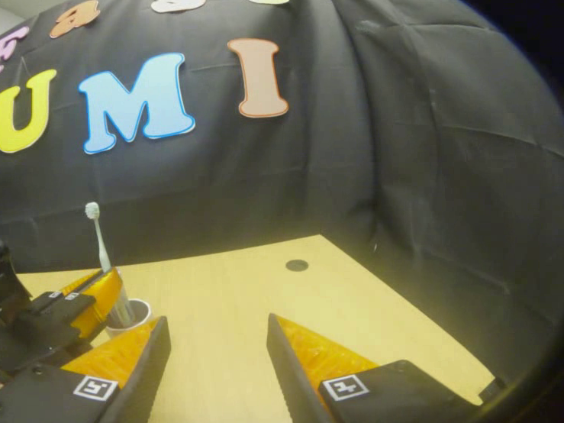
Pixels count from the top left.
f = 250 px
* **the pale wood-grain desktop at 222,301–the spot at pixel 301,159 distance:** 51.5cm
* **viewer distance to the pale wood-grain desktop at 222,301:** 42.9cm
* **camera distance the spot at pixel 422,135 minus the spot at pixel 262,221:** -18.3cm
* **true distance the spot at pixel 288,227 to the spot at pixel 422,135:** 52.9cm
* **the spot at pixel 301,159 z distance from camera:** 73.9cm
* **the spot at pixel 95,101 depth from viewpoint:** 50.7cm
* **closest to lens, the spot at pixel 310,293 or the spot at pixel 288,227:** the spot at pixel 310,293
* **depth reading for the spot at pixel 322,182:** 76.1cm
